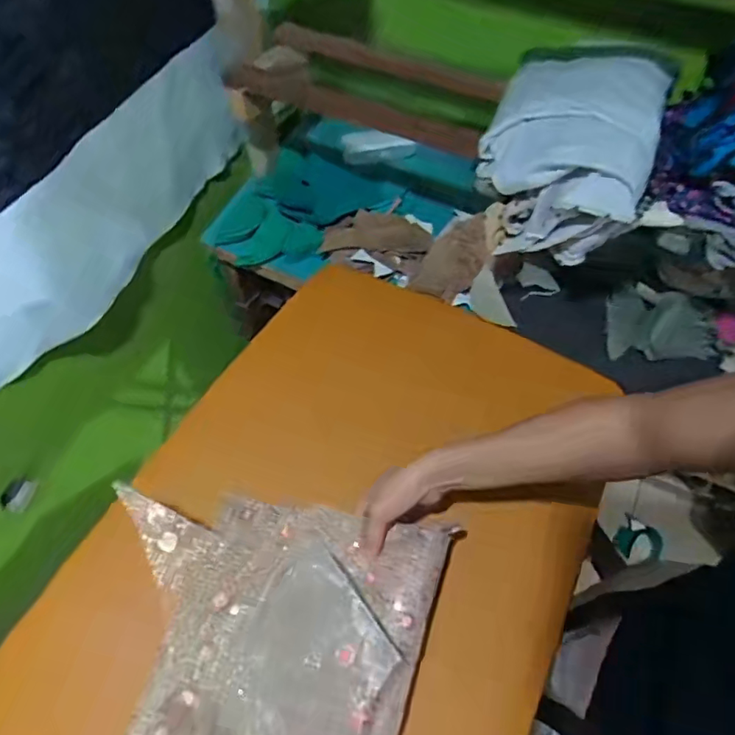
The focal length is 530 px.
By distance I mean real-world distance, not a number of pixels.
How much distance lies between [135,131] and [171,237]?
222mm

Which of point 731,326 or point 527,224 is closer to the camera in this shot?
point 527,224

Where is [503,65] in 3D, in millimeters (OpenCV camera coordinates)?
(287, -638, 1129)

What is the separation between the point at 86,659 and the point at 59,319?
0.502m

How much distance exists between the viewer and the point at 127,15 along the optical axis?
82.5 cm

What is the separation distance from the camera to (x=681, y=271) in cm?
92.7

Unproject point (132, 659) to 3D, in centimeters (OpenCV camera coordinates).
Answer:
(-30.7, 38.1, 69.7)

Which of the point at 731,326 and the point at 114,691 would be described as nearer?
the point at 114,691

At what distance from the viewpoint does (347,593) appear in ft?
1.606

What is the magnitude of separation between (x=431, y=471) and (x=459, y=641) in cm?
42.6

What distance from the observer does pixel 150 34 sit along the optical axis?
0.866m

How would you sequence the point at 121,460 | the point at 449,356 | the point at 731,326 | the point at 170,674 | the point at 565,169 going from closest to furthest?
1. the point at 170,674
2. the point at 565,169
3. the point at 449,356
4. the point at 731,326
5. the point at 121,460

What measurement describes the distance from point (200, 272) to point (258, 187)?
0.226 metres

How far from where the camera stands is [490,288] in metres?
0.889

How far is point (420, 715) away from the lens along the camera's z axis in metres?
0.740

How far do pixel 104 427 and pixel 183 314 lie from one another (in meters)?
0.277

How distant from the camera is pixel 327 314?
72.0cm

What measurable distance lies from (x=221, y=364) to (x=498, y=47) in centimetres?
88.4

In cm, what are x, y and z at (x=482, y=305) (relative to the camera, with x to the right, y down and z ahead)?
(19.1, -10.4, 89.0)

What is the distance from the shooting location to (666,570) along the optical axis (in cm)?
124.1

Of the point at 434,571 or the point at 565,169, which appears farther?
the point at 565,169

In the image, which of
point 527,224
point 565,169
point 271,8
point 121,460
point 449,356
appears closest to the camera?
point 565,169

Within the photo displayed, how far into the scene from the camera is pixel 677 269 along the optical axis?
3.030ft
